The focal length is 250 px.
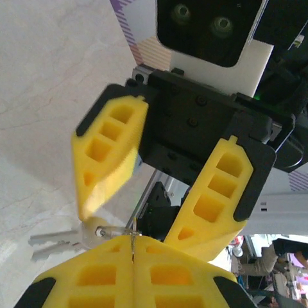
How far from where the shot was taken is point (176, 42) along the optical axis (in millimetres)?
123

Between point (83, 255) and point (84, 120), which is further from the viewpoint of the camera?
point (84, 120)

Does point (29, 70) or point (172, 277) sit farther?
point (29, 70)

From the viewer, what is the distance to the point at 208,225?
105 millimetres

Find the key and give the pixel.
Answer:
(134, 235)

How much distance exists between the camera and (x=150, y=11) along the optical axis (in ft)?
1.966

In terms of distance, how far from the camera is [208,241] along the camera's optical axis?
103 millimetres

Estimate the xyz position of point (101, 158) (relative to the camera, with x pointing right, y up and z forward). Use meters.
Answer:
(-0.026, -0.002, 0.125)

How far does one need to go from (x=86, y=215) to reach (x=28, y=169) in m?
0.213

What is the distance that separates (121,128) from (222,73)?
0.219 feet

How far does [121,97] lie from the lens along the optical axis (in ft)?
0.436

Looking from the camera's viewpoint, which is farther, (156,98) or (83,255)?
(156,98)

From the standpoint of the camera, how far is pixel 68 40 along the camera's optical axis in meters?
0.394

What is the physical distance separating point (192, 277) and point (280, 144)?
0.109m

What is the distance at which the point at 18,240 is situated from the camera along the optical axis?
261 millimetres

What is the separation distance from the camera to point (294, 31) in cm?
10.7

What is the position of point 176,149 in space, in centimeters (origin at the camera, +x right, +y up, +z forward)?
(1.4, 0.3, 16.6)

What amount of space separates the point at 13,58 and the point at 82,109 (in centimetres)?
12.6
